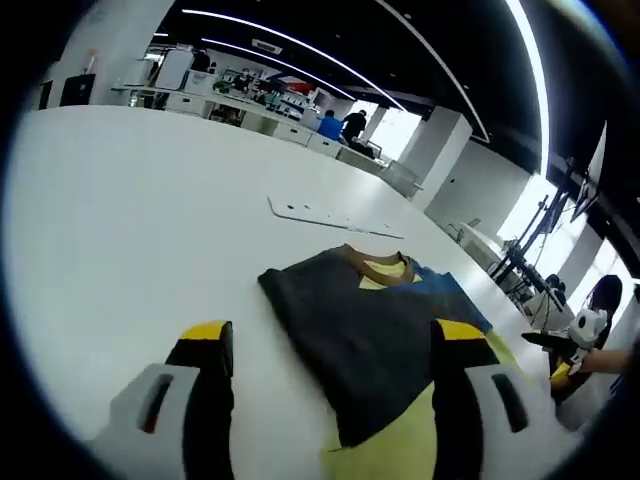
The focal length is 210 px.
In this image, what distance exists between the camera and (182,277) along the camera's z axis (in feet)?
0.433

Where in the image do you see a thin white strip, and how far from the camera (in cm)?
(330,217), 35.3 cm

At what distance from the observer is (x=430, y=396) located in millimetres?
129

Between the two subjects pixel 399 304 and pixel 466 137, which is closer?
pixel 399 304

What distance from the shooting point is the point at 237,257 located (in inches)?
7.15

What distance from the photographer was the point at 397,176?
107.81 inches

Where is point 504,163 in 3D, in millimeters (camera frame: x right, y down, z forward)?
(4068, -1655, 3443)

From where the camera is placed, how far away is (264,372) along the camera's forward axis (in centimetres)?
10.9

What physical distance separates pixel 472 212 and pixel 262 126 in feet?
15.066

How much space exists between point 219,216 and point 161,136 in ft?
1.071

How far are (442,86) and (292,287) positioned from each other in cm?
444.8

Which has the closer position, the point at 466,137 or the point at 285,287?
the point at 285,287

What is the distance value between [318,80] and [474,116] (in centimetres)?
479.0

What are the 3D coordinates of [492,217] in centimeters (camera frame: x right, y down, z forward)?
(364.1, -38.2, 368.9)

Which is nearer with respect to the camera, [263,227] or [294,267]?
[294,267]

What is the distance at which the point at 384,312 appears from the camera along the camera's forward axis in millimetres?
200

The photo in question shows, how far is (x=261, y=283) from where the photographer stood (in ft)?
0.554

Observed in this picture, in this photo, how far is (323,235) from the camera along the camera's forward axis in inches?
11.48
